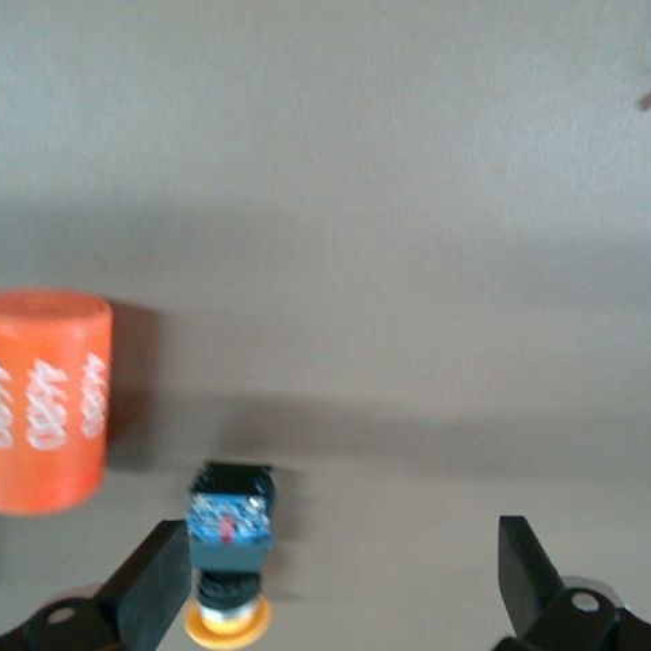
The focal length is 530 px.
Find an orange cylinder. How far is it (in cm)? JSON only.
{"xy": [40, 339], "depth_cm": 19.2}
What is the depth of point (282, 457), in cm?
25.4
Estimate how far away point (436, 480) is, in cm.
26.1
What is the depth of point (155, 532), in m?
0.139
